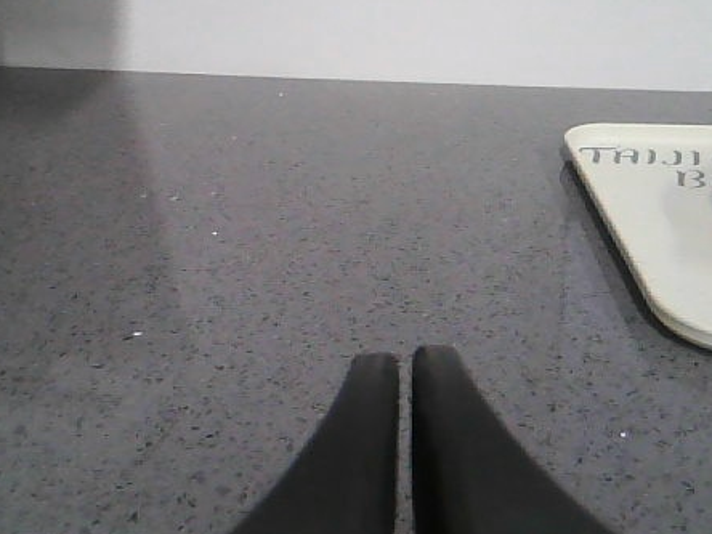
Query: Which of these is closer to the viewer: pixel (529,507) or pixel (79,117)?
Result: Pixel (529,507)
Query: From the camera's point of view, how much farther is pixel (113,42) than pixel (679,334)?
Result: 37.0cm
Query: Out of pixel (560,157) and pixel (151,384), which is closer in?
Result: Pixel (151,384)
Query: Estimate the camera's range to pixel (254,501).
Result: 25.8cm
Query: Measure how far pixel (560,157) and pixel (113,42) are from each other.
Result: 41.4cm
